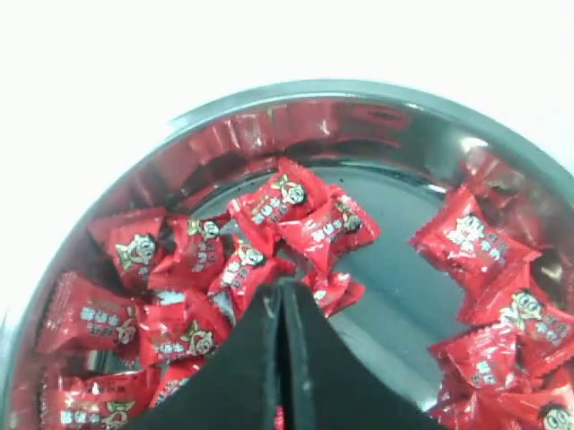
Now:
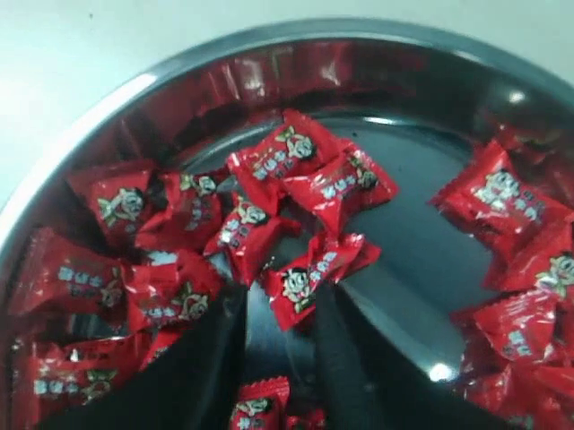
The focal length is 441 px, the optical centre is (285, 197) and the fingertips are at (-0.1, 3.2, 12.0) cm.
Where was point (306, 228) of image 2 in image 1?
[299, 268]
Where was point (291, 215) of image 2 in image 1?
[286, 256]
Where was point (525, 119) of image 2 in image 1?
[490, 167]
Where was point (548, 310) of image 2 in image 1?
[510, 342]
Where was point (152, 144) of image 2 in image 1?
[163, 192]
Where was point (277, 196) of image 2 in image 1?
[273, 239]
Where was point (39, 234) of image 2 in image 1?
[65, 278]
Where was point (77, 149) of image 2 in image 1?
[99, 200]
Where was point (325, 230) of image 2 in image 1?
[315, 270]
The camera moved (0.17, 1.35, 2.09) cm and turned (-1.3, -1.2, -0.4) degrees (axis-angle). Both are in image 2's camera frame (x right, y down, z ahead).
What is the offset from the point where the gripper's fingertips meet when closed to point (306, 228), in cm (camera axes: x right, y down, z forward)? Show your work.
In image 1: (299, 268)
Lens distortion: small
Without the rotation = (299, 268) rotated by (1.3, 1.2, 0.4) degrees = (308, 258)
Disparity in y = 258 - 228 = 30 px
Pixels from centre = 258 - 197 = 61 px
Depth = (focal length · move down - pixels from centre · move ahead) / disparity = (441 · 1.35 - 61 · 2.09) / 30 = (595.35 - 127.49) / 30 = 467.86 / 30 = 15.6 cm
Right of the camera = (x - centre x) · depth / focal length = (306 - 285) · 15.6 / 441 = 0.7 cm
Down from the camera = (y - centre y) · depth / focal length = (228 - 197) · 15.6 / 441 = 1.1 cm
From the fingertips = (right, down, depth) - fingertips = (0.7, 1.1, 15.6) - (-0.1, 3.2, 12.0) = (0.8, -2.1, 3.6) cm
Would the fingertips close on that exact spot? no
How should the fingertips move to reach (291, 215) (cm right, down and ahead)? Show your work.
In image 1: (286, 256)
Lens distortion: small
Without the rotation = (286, 256) rotated by (1.3, 1.2, 0.4) degrees = (295, 246)
Disparity in y = 246 - 215 = 31 px
Pixels from centre = 246 - 197 = 49 px
Depth = (focal length · move down - pixels from centre · move ahead) / disparity = (441 · 1.35 - 49 · 2.09) / 31 = (595.35 - 102.41) / 31 = 492.94 / 31 = 15.9 cm
Right of the camera = (x - centre x) · depth / focal length = (291 - 285) · 15.9 / 441 = 0.2 cm
Down from the camera = (y - centre y) · depth / focal length = (215 - 197) · 15.9 / 441 = 0.6 cm
From the fingertips = (right, down, depth) - fingertips = (0.2, 0.6, 15.9) - (-0.1, 3.2, 12.0) = (0.3, -2.6, 3.9) cm
Would the fingertips close on that exact spot? no
